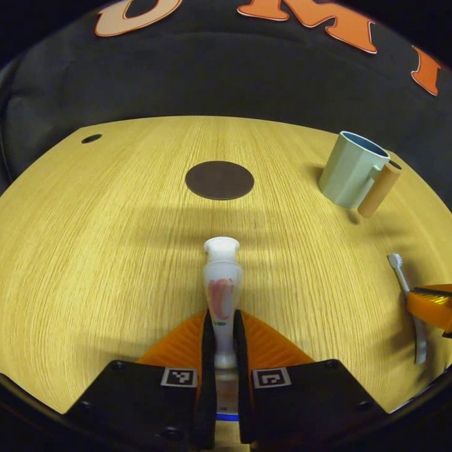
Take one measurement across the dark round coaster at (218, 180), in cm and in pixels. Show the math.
Physical size ≈ 10.7 cm
Edges: (184, 180), (253, 180)
Apparent size = 253 - 184 = 69 px
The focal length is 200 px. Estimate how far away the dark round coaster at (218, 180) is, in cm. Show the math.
Distance = focal length * physical size / apparent size = 200 * 10.7 / 69 = 31.0 cm
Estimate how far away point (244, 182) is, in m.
0.297
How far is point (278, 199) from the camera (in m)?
0.278
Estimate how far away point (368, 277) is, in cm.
20.1
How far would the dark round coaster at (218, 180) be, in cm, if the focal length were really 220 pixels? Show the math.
Distance = focal length * physical size / apparent size = 220 * 10.7 / 69 = 34.1 cm
